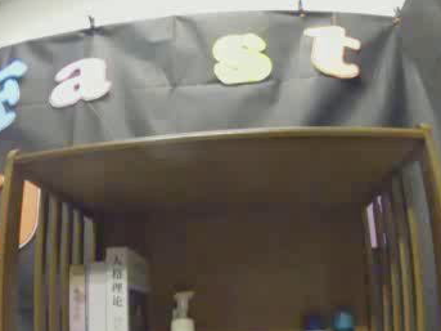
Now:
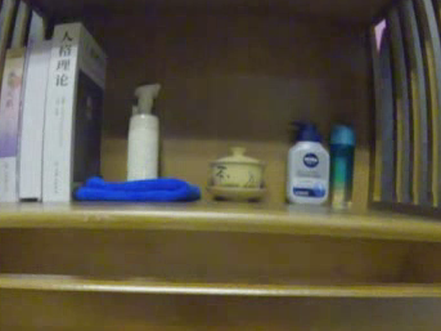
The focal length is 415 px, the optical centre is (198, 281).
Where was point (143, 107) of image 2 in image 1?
[181, 311]
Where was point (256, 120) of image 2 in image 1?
[272, 305]
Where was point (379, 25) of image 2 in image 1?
[369, 207]
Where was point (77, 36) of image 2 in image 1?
[125, 259]
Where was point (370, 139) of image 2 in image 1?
[367, 315]
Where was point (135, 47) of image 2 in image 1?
[170, 248]
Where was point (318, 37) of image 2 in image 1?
[318, 226]
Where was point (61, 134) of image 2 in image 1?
out of view
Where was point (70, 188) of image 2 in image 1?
out of view
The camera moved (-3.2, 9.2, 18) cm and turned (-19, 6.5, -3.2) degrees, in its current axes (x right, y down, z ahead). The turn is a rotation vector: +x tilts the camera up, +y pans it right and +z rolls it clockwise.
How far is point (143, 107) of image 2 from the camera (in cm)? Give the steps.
Same point in image 1: (181, 311)
Lens distortion: too large to triangulate
Depth by eye ≈ 55.2 cm
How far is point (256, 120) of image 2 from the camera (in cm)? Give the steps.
Same point in image 1: (272, 305)
Lens distortion: too large to triangulate
Depth by eye ≈ 58.4 cm
